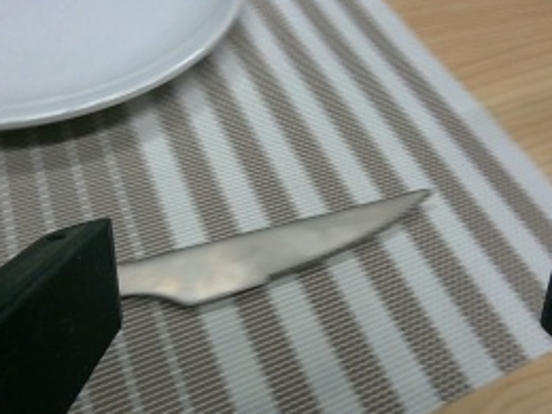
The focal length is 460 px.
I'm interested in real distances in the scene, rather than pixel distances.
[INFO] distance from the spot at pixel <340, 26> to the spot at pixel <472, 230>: 13.3 centimetres.
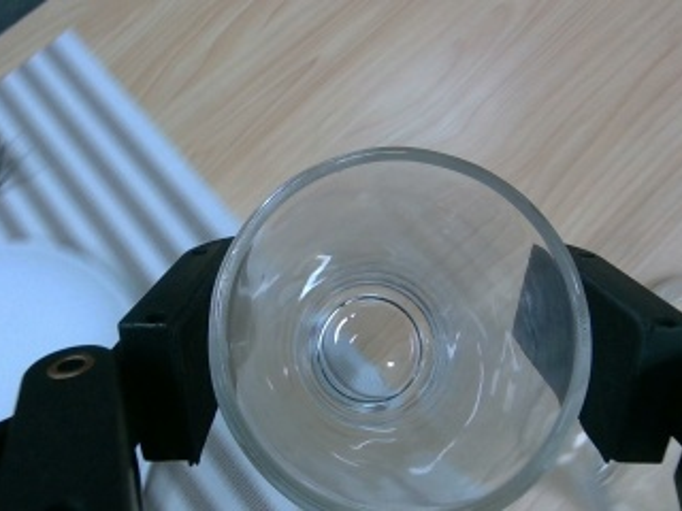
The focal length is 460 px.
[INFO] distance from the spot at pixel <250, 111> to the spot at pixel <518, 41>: 17.8 centimetres.
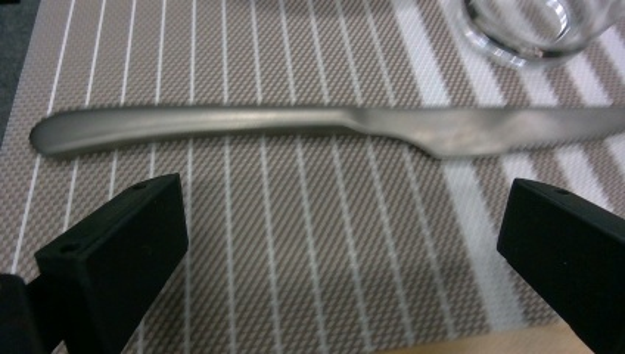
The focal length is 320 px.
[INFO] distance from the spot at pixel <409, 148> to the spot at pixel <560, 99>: 7.1 centimetres.
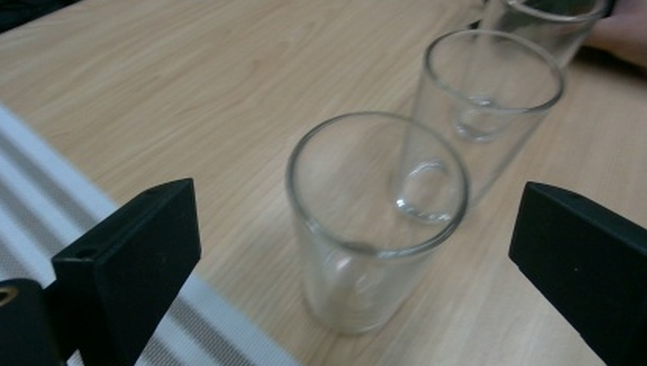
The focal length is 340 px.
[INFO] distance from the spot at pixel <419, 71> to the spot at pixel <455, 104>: 20.5 centimetres.
